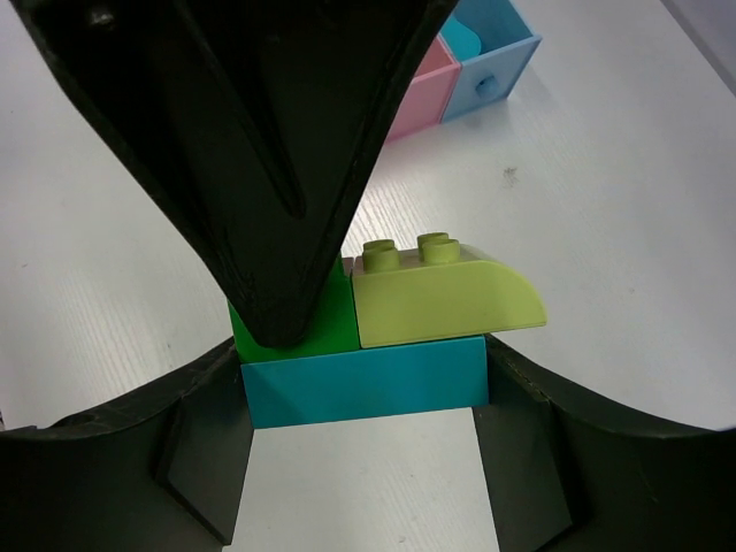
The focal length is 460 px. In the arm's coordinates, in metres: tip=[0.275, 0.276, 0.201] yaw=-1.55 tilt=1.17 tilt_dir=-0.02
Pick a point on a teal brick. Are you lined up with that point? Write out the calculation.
Teal brick: pixel (362, 385)
Where the gripper would land, going straight down: (364, 337)
Error right in the image: about -0.003 m
Error up in the image: about -0.018 m
Image right, in the arm's axes = (cos(yaw), sin(yaw)) = (cos(-1.55), sin(-1.55)) = (0.021, -1.000)
Image up, in the arm's axes = (-sin(yaw), cos(yaw)) = (1.000, 0.021)
Move = error right * image right + error up * image up = -0.003 * (0.021, -1.000) + (-0.018) * (1.000, 0.021) = (-0.018, 0.003) m
Target = tip + move = (0.275, 0.276) + (-0.018, 0.003) = (0.257, 0.279) m
Distance to move = sqrt((-0.018)^2 + 0.003^2) = 0.018 m
Lined up (within 0.02 m)? 0.018 < 0.02, so yes
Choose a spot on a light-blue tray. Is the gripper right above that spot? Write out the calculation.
Light-blue tray: pixel (493, 63)
Where the gripper would land, going straight down: (364, 337)
Error right in the image: about 0.113 m
Error up in the image: about 0.241 m
Image right, in the arm's axes = (cos(yaw), sin(yaw)) = (cos(-1.55), sin(-1.55)) = (0.021, -1.000)
Image up, in the arm's axes = (-sin(yaw), cos(yaw)) = (1.000, 0.021)
Move = error right * image right + error up * image up = 0.113 * (0.021, -1.000) + 0.241 * (1.000, 0.021) = (0.243, -0.108) m
Target = tip + move = (0.275, 0.276) + (0.243, -0.108) = (0.518, 0.168) m
Distance to move = sqrt(0.243^2 + (-0.108)^2) = 0.266 m
Lined up (within 0.02 m)? 0.266 >= 0.02, so no
